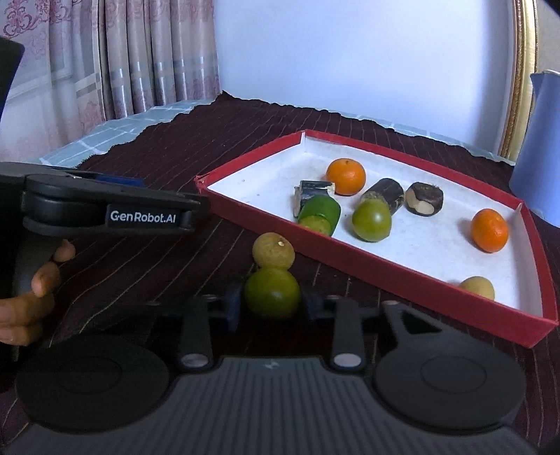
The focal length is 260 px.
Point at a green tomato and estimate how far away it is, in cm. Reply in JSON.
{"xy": [372, 222], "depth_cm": 19.5}
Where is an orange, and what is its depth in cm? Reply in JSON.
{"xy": [345, 173], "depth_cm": 25.4}
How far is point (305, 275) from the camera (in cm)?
18.2
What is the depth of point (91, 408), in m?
0.03
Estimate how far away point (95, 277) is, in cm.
16.8
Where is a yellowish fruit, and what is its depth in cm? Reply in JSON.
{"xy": [273, 250], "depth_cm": 17.4}
